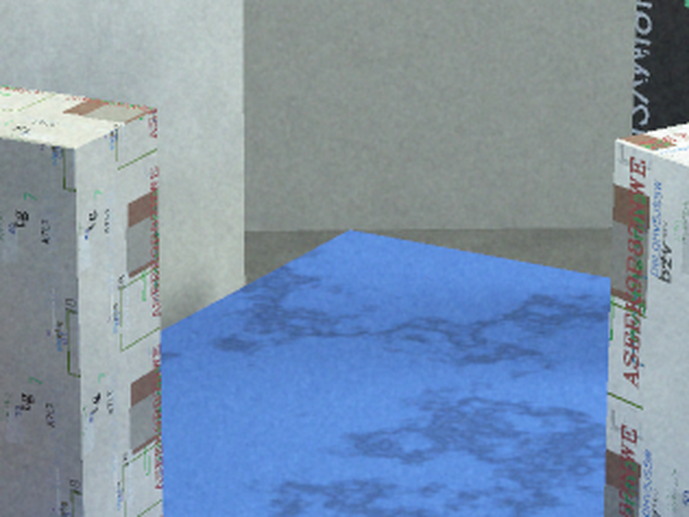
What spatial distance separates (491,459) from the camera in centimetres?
128.0

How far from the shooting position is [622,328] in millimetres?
1062

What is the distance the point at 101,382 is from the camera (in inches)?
42.85

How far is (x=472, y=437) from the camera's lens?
4.275 ft

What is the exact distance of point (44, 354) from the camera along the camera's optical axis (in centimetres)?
107.8

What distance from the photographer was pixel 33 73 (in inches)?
56.28

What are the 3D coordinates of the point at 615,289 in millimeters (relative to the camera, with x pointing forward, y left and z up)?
(1061, -96, -11)

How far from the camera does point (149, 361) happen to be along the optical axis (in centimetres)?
111.9

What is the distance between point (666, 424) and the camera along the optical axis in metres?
1.053

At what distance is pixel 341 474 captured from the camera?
1264 millimetres
